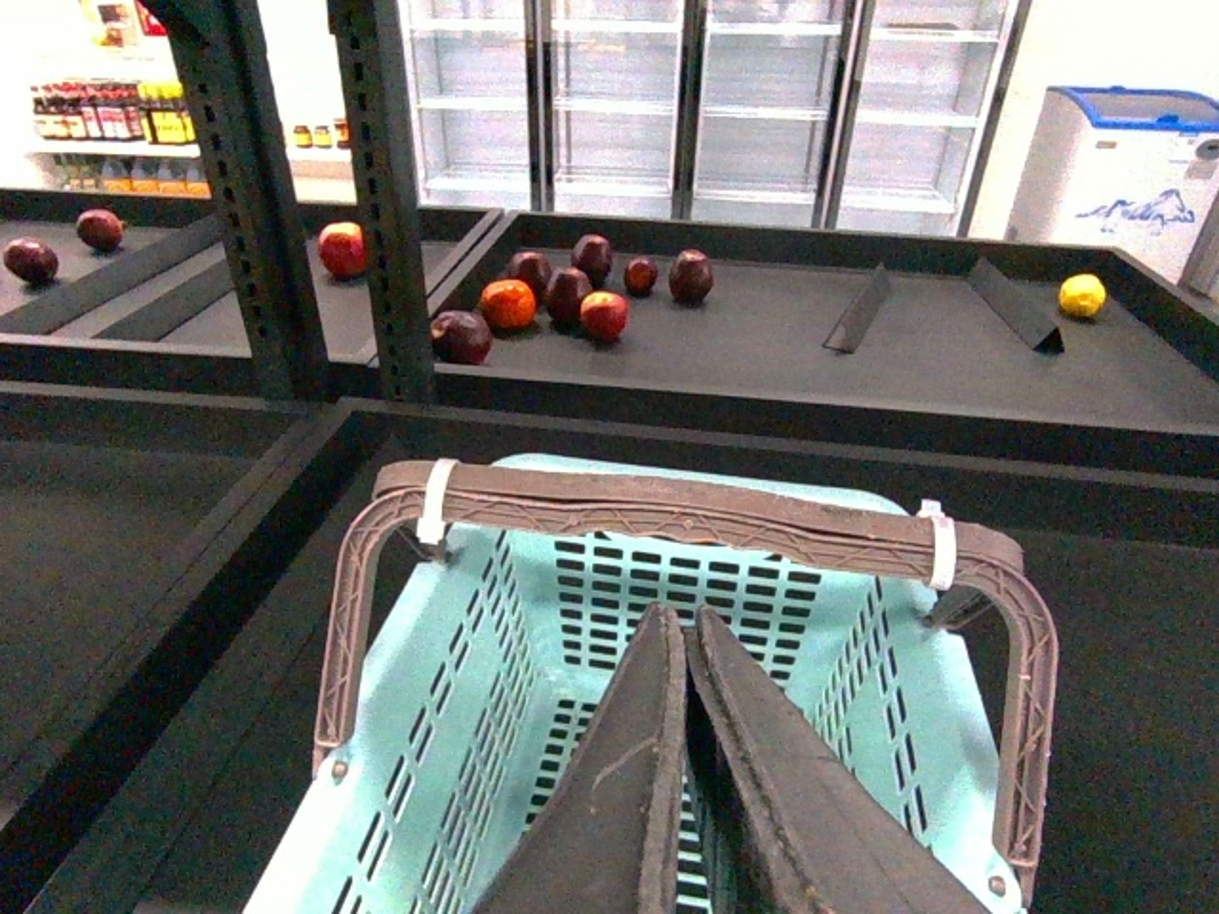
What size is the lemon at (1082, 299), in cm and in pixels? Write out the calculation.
True size ≈ 8.1 cm
Edge pixels: (1082, 273), (1082, 320)
Size in pixels = 320 − 273 = 47 px
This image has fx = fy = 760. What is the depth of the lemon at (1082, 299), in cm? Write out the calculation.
Distance = focal length × true size / size in pixels = 760 × 8.1 / 47 = 131.0 cm
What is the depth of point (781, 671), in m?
0.562
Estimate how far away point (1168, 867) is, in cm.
48.3
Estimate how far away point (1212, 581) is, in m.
0.718
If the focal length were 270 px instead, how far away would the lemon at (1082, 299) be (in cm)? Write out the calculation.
Distance = focal length × true size / size in pixels = 270 × 8.1 / 47 = 46.5 cm
